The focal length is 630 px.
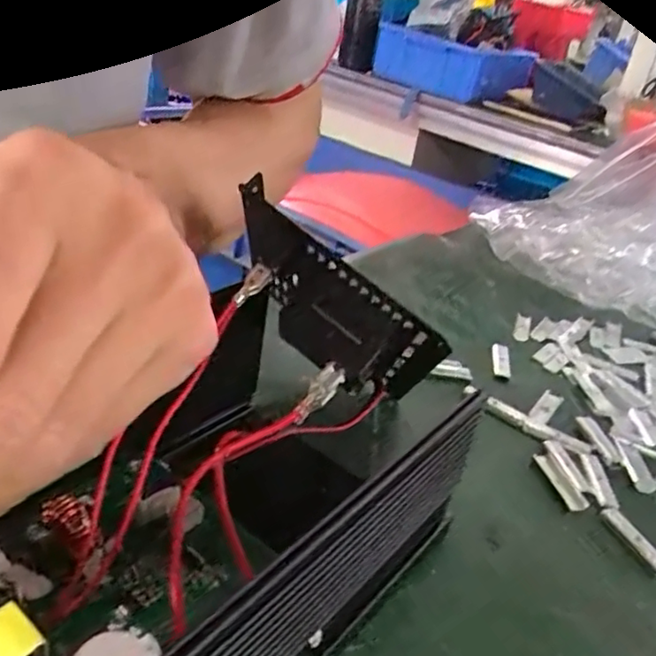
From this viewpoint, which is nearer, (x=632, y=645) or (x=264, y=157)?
(x=632, y=645)

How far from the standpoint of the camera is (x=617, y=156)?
0.552 metres

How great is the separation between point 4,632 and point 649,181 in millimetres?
571

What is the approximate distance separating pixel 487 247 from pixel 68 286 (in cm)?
35.5

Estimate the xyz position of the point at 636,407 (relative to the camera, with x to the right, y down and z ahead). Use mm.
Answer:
(147, 38, 300)

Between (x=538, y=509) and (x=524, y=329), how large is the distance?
0.429 feet

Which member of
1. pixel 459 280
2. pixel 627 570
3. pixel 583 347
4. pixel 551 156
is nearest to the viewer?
pixel 627 570

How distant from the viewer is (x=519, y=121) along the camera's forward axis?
877 millimetres

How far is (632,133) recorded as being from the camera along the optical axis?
55.3cm

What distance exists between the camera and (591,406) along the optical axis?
0.299 meters

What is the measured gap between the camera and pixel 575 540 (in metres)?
0.231

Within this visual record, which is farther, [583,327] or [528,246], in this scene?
[528,246]

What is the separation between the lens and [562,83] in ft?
3.003

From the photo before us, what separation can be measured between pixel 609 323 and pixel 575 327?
28 millimetres

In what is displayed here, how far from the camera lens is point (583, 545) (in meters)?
0.230

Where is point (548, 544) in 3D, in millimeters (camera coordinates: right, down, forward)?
(79, 78, 228)

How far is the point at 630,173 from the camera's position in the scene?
0.513 metres

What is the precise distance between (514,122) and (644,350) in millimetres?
603

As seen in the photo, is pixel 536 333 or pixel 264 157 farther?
pixel 536 333

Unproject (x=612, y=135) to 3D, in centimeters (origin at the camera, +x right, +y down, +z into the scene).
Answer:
(36.0, -24.4, 80.0)

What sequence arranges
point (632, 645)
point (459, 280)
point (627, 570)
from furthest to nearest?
point (459, 280) > point (627, 570) > point (632, 645)

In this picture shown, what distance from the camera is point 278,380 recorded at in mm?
285

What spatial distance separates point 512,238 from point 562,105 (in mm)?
589
